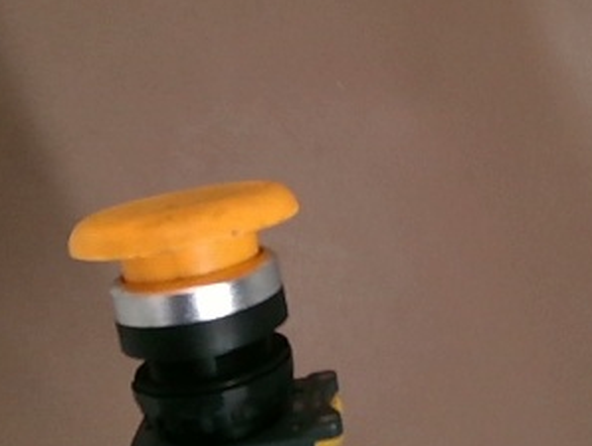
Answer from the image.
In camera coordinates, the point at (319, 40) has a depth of 48.0 centimeters.
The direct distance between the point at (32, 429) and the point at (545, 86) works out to 39.7 centimeters.
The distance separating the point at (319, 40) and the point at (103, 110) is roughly 13.9 centimeters.
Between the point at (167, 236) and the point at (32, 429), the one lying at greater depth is the point at (32, 429).
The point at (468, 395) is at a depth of 52.6 centimeters.
